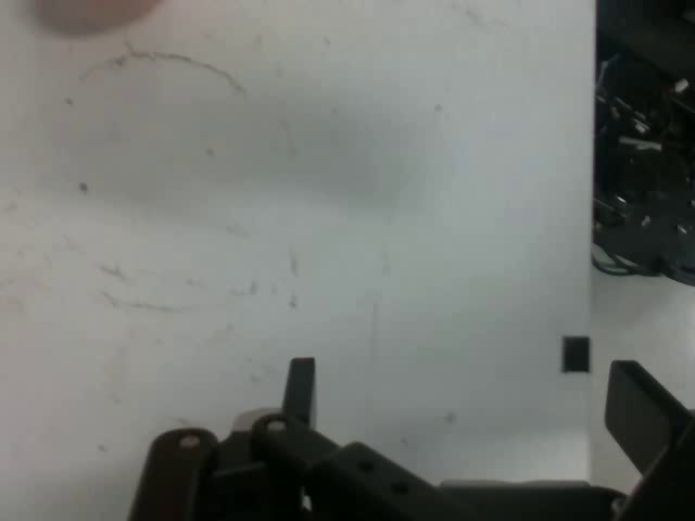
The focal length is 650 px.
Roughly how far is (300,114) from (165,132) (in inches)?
2.22

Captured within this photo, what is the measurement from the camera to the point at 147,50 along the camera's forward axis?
0.270 metres

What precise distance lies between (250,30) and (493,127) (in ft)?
0.369

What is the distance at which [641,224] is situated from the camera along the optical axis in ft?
3.030

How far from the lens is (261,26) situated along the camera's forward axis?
0.274 metres

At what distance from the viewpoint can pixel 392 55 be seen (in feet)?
0.927

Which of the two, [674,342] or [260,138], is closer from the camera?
[260,138]

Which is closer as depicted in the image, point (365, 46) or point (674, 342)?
point (365, 46)

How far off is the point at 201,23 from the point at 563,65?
157mm

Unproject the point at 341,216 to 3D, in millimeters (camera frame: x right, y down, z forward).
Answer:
(-3, -19, 288)

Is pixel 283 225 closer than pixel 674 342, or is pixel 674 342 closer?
pixel 283 225

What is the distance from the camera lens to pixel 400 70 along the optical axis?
0.284 m

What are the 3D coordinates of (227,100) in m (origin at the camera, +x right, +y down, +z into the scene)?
(-0.051, -0.067, 0.276)

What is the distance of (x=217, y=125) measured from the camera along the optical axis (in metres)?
0.277

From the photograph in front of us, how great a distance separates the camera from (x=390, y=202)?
291mm

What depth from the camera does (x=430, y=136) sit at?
290 mm

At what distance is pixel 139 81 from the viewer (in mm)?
270

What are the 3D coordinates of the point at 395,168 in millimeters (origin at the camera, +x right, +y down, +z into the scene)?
(21, -40, 289)

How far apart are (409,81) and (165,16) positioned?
4.10 inches

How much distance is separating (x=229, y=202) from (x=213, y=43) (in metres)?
0.065

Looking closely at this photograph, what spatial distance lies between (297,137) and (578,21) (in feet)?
0.438
